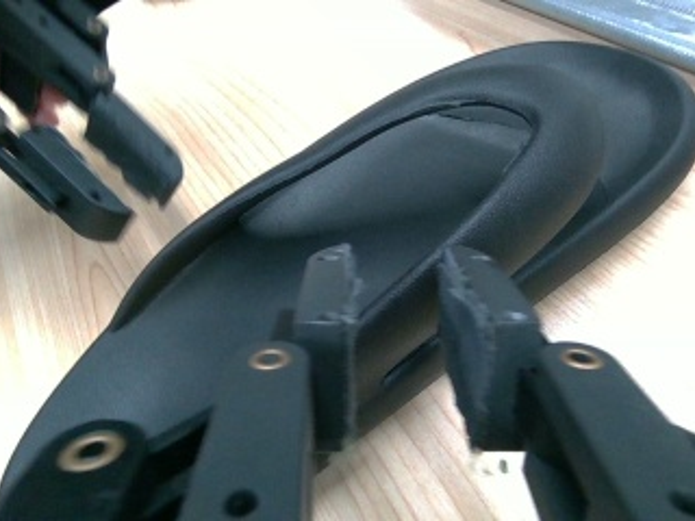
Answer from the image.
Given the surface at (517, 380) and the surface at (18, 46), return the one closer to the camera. surface at (517, 380)
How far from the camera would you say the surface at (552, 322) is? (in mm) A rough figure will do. 158
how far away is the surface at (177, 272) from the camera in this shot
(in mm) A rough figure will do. 176
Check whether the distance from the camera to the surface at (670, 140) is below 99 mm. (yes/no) No
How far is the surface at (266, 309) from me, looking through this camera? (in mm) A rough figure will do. 161
